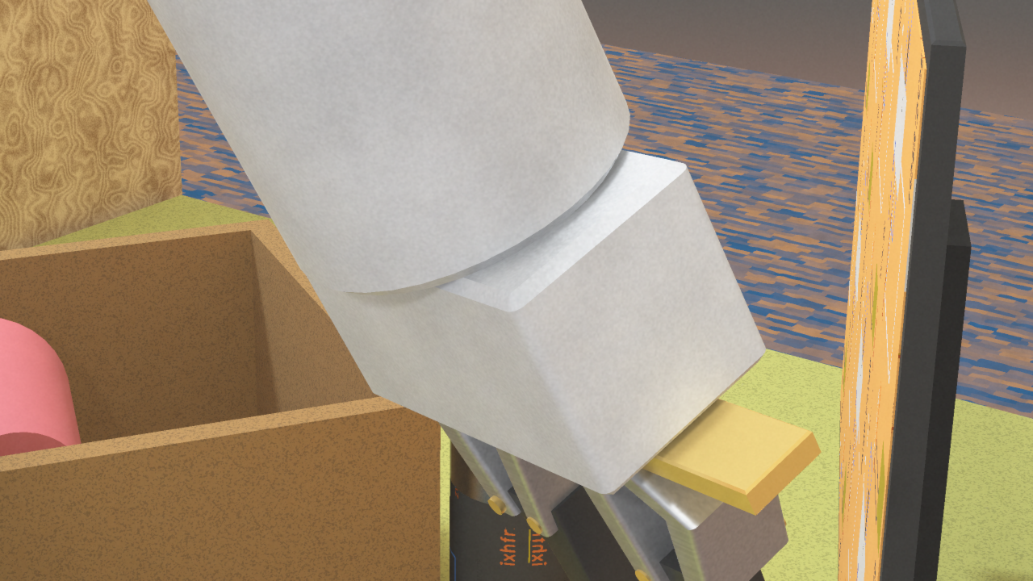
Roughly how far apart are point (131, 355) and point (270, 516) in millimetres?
247

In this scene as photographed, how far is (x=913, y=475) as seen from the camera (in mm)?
487

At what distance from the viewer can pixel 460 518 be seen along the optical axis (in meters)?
0.867

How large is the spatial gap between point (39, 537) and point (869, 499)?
0.359 metres

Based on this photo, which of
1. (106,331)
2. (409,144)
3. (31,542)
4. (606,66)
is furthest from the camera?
(106,331)

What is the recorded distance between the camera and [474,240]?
343 millimetres

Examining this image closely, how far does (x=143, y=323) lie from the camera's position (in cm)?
103.7

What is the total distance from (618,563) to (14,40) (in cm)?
113.3

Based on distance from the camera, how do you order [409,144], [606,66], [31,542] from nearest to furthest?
[409,144] → [606,66] → [31,542]

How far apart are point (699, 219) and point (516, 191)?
0.038 metres

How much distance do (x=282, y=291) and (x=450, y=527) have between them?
0.600 feet

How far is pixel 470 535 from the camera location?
86.4cm

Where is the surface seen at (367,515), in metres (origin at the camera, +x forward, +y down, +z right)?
(0.843, 0.097, -0.065)

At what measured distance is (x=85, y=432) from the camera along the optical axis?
1045 mm

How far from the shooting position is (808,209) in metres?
4.441

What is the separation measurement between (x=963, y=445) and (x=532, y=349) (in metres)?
0.906

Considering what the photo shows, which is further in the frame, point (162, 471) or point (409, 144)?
point (162, 471)

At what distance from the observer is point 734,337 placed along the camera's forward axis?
0.369 metres

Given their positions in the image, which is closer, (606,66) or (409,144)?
(409,144)

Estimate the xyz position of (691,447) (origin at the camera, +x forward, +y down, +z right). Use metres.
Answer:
(0.363, 0.029, 0.033)

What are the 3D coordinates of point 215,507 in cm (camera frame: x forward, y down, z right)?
(81.2, 9.1, -12.6)

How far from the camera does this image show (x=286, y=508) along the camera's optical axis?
82.6cm

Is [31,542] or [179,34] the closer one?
[179,34]
